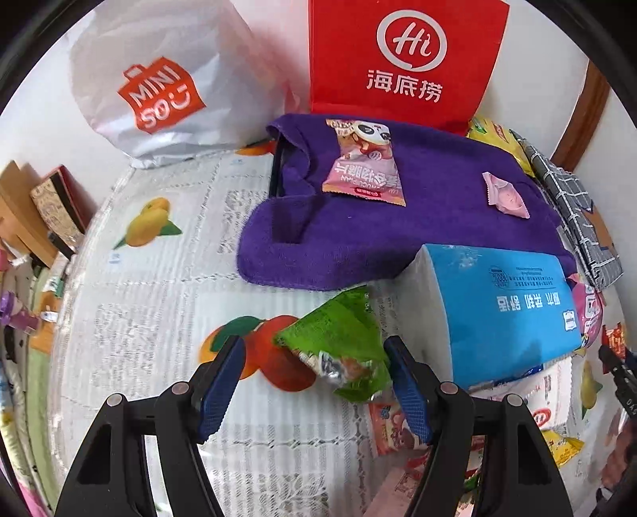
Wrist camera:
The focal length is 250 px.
**Question:** Does pixel x=146, y=137 appear deeper in the image than pixel x=305, y=294?
**Answer:** yep

**Question:** What's the camera depth reading for pixel x=254, y=299? Give it in centimetres.
**Answer:** 17.2

**Question:** Give the depth of pixel x=152, y=193 relative to the camera. Give it in centimetres.
**Answer:** 23.0

**Question:** What's the distance from my viewpoint to pixel x=493, y=370? Give it in centimetres.
**Answer:** 9.5

**Question:** Please report the distance between the lens and pixel x=309, y=428. Give it in centimetres.
**Answer:** 13.1

**Question:** What's the z-distance of pixel x=421, y=451 from the camera? Give it in centimetres.
**Answer:** 9.8

**Question:** how far is it pixel x=493, y=370 to pixel x=421, y=451
Give it in centimetres.
**Answer:** 5.8

**Question:** Estimate, in the real 3D scene, the distance from pixel x=146, y=137 to pixel x=305, y=294. Give it in centimetres.
**Answer:** 26.7

